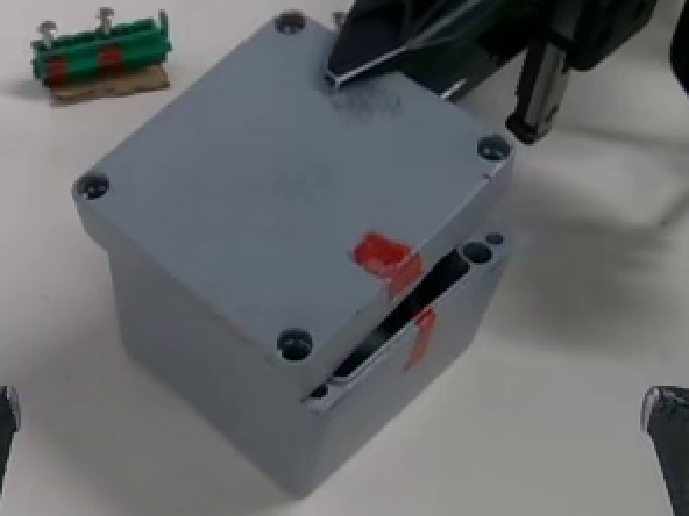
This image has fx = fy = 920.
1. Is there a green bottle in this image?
Nope
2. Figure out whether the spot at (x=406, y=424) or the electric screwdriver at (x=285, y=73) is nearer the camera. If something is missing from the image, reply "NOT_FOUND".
NOT_FOUND
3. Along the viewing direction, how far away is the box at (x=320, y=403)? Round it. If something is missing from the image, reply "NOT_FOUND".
0.19 metres
